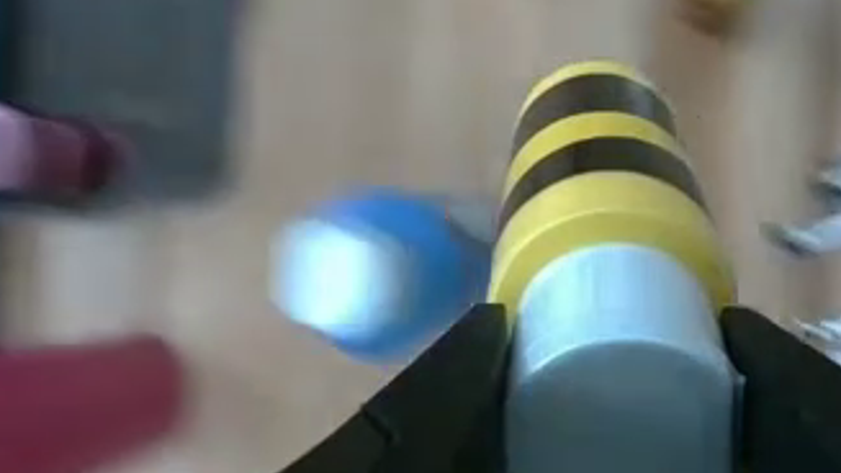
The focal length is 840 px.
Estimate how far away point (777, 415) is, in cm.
8.1
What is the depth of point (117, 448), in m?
0.347
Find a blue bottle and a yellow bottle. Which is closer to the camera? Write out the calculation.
Blue bottle: pixel (353, 268), depth: about 21.0 cm
Yellow bottle: pixel (597, 237), depth: about 10.2 cm
Compare the depths: 10.2 < 21.0
Closer to the camera: yellow bottle
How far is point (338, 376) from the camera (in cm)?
38.4
